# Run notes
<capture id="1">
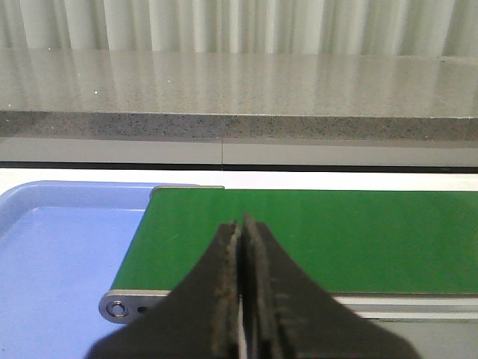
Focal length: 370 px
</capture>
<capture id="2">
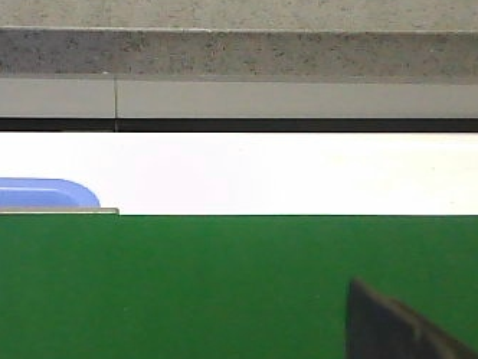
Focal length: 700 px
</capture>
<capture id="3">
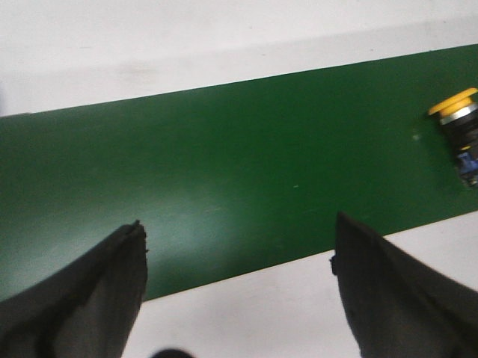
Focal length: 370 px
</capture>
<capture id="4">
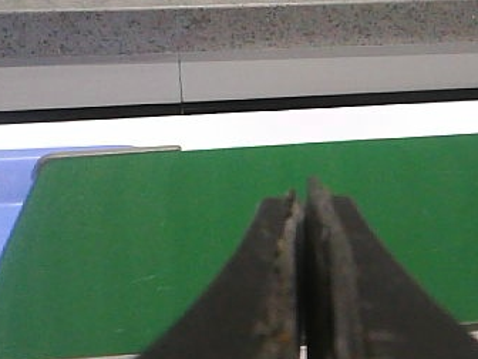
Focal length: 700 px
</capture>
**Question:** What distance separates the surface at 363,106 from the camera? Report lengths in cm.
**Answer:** 60.1 cm

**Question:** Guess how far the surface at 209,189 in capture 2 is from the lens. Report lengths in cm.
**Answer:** 53.0 cm

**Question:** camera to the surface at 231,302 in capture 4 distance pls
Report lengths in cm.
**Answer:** 8.7 cm

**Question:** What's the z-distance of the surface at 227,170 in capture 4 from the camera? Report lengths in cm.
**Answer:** 38.3 cm

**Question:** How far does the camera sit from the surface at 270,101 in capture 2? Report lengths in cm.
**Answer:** 58.9 cm

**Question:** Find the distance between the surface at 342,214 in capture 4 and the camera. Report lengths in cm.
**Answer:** 11.3 cm

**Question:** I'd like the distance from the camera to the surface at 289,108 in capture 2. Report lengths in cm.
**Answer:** 59.5 cm

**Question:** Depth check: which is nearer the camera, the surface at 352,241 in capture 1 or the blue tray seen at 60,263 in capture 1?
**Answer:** the surface at 352,241 in capture 1

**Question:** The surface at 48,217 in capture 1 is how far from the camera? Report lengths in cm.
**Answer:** 46.2 cm

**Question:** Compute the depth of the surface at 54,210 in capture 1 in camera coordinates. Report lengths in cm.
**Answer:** 47.7 cm

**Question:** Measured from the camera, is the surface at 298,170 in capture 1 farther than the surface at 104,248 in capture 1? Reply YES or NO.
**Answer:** YES

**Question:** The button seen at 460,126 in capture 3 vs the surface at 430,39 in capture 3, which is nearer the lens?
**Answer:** the button seen at 460,126 in capture 3

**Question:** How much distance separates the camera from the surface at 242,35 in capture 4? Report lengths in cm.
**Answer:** 55.6 cm

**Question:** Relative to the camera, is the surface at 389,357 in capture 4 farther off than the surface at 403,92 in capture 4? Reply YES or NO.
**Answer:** NO

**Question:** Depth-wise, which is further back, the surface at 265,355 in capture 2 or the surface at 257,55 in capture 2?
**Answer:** the surface at 257,55 in capture 2

